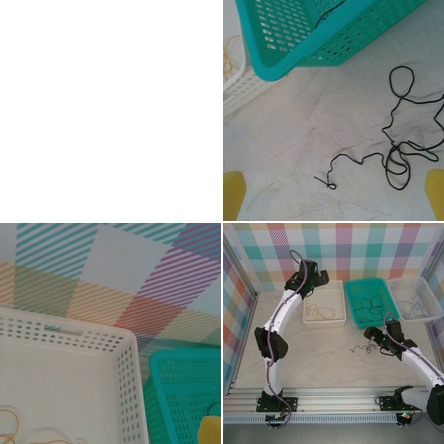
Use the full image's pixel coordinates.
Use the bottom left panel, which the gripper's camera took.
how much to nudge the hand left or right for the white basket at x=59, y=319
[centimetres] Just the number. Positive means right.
-4.1
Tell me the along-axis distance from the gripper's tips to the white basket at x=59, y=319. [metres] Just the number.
0.283
